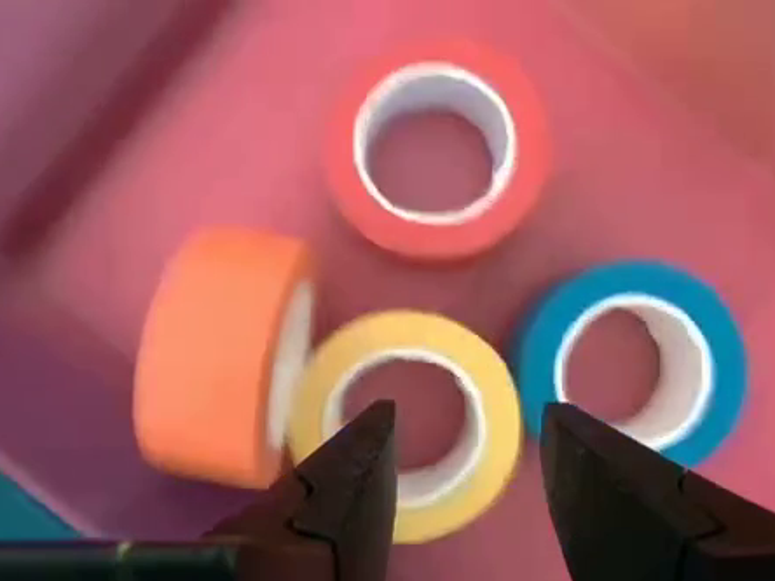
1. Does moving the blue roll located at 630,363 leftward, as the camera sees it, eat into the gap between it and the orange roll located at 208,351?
yes
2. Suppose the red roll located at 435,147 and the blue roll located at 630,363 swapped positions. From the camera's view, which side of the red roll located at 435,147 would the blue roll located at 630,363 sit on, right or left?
left
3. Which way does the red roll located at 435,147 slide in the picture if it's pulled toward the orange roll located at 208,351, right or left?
left
